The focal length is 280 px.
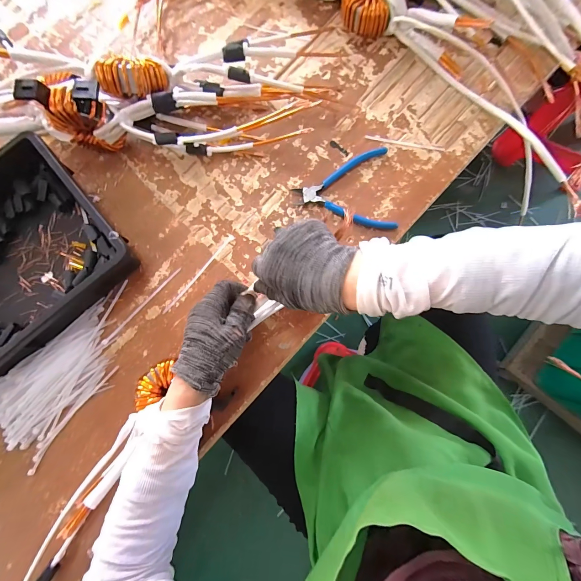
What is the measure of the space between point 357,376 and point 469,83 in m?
0.522

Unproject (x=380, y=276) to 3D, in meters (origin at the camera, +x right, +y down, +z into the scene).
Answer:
(0.073, -0.011, 0.232)

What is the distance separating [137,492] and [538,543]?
34.3cm

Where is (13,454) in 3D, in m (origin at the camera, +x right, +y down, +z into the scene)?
(-0.377, 0.223, 0.387)

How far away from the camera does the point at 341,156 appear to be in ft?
1.379

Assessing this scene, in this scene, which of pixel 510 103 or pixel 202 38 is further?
pixel 202 38

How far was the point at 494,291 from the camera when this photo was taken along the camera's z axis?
20.9 cm

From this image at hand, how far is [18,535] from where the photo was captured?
14.47 inches

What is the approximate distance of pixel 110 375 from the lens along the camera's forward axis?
39.3 cm

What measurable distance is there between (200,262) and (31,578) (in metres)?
0.424

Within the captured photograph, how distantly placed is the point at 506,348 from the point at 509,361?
81 mm

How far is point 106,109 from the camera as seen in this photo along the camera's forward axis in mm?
390

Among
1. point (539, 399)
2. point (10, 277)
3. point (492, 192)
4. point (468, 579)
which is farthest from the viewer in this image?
point (492, 192)

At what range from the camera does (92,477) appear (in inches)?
13.12

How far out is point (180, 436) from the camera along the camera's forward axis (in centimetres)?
28.1

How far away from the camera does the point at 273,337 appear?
1.270 feet

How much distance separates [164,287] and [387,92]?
0.442 metres

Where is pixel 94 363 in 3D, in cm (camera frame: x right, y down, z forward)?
(-27.2, 10.2, 39.5)

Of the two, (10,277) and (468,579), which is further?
(10,277)

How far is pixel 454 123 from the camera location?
16.37 inches

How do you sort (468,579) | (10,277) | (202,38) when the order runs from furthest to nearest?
(202,38), (10,277), (468,579)

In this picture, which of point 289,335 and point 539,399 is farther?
point 539,399

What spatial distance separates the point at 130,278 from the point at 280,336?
23.6 centimetres
